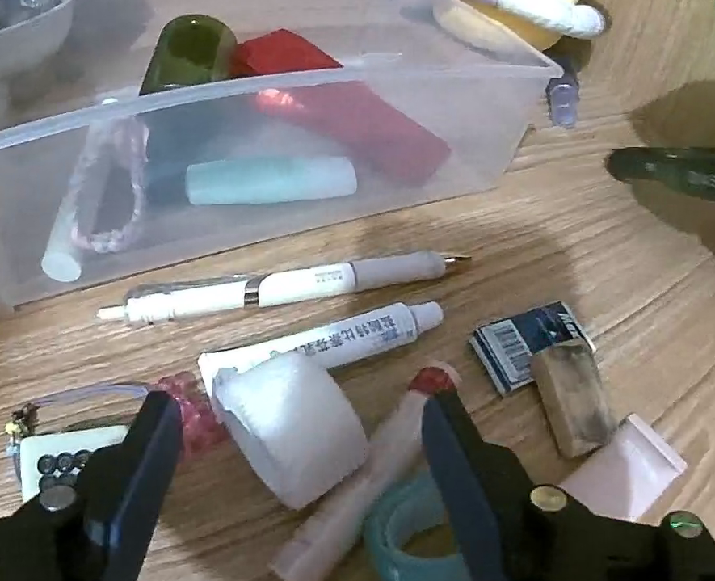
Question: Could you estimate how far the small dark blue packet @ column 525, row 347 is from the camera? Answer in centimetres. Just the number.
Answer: 17.9

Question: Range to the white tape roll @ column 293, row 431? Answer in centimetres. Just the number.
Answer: 11.2

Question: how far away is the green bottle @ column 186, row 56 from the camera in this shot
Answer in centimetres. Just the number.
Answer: 20.1

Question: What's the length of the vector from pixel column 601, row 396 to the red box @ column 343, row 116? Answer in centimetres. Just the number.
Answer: 13.3

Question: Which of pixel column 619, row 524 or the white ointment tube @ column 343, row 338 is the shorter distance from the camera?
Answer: pixel column 619, row 524

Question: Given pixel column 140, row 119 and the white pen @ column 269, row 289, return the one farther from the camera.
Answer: white pen @ column 269, row 289

